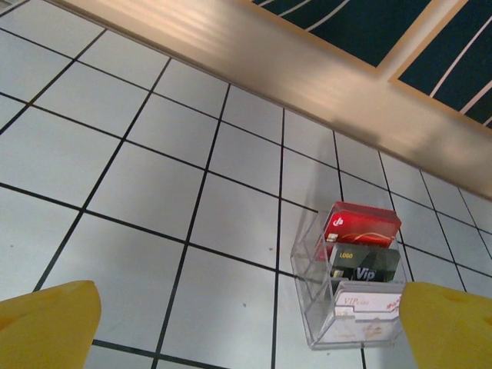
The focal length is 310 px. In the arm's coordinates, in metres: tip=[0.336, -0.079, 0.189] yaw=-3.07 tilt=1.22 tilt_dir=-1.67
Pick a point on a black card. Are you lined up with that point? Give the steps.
Black card: at (367, 267)
Going straight down, the gripper lands: below the picture
Error right in the picture: about 0.193 m
Error up in the picture: about 0.105 m
Picture right, in the arm's axes = (cos(yaw), sin(yaw)) = (cos(-3.07), sin(-3.07)) = (-0.997, -0.072)
Picture up, in the arm's axes = (-sin(yaw), cos(yaw)) = (0.072, -0.997)
Move = error right * picture right + error up * picture up = 0.193 * (-0.997, -0.072) + 0.105 * (0.072, -0.997) = (-0.185, -0.119) m
New position = tip + move = (0.336, -0.079) + (-0.185, -0.119) = (0.151, -0.198) m
Distance to move = sqrt((-0.185)^2 + (-0.119)^2) = 0.220 m
Lined up (within 0.02 m)? 0.220 >= 0.02, so no
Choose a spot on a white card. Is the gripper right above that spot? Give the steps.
White card: at (370, 307)
Going straight down, the gripper lands: below the picture
Error right in the picture: about 0.193 m
Error up in the picture: about 0.067 m
Picture right, in the arm's axes = (cos(yaw), sin(yaw)) = (cos(-3.07), sin(-3.07)) = (-0.997, -0.072)
Picture up, in the arm's axes = (-sin(yaw), cos(yaw)) = (0.072, -0.997)
Move = error right * picture right + error up * picture up = 0.193 * (-0.997, -0.072) + 0.067 * (0.072, -0.997) = (-0.188, -0.081) m
New position = tip + move = (0.336, -0.079) + (-0.188, -0.081) = (0.148, -0.160) m
Distance to move = sqrt((-0.188)^2 + (-0.081)^2) = 0.205 m
Lined up (within 0.02 m)? 0.205 >= 0.02, so no
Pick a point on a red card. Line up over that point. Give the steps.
Red card: at (360, 224)
Going straight down, the gripper lands: below the picture
Error right in the picture: about 0.174 m
Error up in the picture: about 0.137 m
Picture right, in the arm's axes = (cos(yaw), sin(yaw)) = (cos(-3.07), sin(-3.07)) = (-0.997, -0.072)
Picture up, in the arm's axes = (-sin(yaw), cos(yaw)) = (0.072, -0.997)
Move = error right * picture right + error up * picture up = 0.174 * (-0.997, -0.072) + 0.137 * (0.072, -0.997) = (-0.164, -0.149) m
New position = tip + move = (0.336, -0.079) + (-0.164, -0.149) = (0.172, -0.228) m
Distance to move = sqrt((-0.164)^2 + (-0.149)^2) = 0.222 m
Lined up before moving (within 0.02 m)? 0.222 >= 0.02, so no
